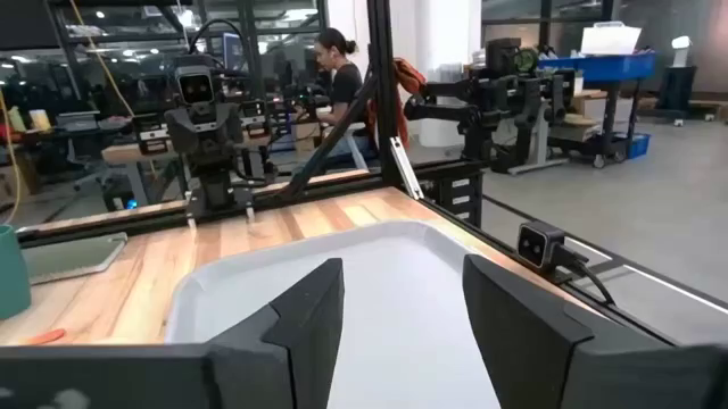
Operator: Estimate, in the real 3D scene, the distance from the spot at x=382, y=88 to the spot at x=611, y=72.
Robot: 11.5 ft
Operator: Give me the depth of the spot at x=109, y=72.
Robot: 11.9 ft
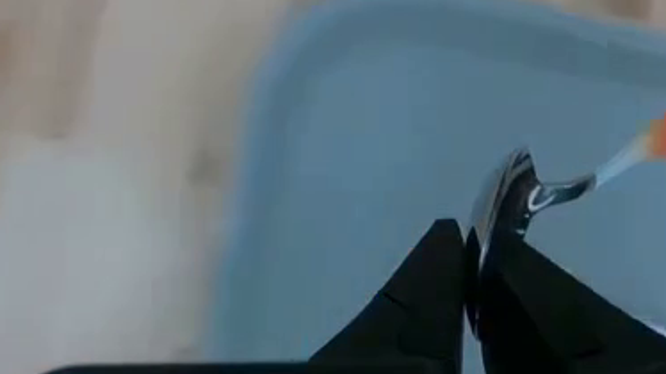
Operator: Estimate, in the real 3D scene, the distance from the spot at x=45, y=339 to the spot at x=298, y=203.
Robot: 0.3 ft
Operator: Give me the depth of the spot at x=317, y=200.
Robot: 0.8 ft
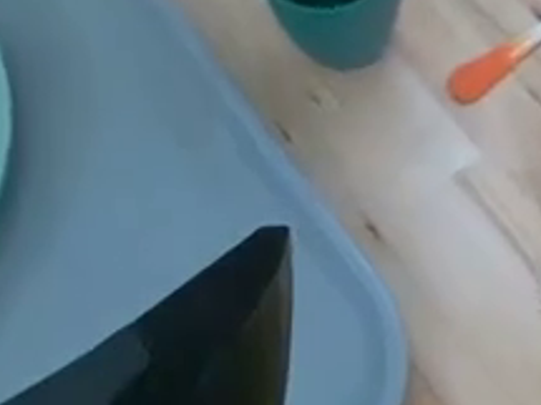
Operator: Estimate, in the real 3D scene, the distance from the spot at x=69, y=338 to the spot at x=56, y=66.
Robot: 0.5 ft
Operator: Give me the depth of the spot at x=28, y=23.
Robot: 1.7 ft
